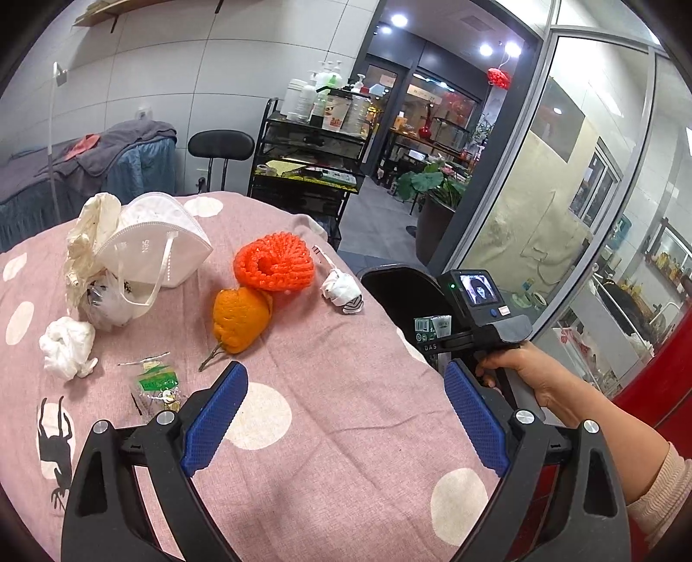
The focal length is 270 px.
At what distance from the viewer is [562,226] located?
165.8cm

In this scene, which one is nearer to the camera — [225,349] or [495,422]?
[495,422]

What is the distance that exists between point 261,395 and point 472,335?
9.09 inches

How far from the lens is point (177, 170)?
108.4 cm

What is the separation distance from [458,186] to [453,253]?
78.6 centimetres

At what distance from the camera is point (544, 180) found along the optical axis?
137.1cm

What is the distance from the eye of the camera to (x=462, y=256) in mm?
1685

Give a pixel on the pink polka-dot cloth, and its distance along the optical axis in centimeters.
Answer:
(337, 346), 25.3 centimeters

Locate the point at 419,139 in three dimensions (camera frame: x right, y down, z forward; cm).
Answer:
(116.5, -242.9, 367.7)

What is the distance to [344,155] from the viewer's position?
31.09 inches

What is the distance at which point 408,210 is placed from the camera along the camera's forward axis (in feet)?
11.221

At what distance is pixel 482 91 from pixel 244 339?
5367 millimetres

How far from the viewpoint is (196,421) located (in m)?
0.067

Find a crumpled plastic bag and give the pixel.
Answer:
(100,298)

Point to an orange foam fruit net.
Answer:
(275,262)

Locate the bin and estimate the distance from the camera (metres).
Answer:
(389, 285), 0.528 metres

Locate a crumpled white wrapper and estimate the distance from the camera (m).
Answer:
(342,290), 0.268 m

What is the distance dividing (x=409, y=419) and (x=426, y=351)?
5.59 inches

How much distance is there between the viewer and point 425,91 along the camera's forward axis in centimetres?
337.9

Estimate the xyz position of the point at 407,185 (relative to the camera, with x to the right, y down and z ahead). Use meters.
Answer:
(0.514, -0.895, 2.106)

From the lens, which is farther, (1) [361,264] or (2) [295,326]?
(1) [361,264]

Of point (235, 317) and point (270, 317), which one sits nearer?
point (235, 317)
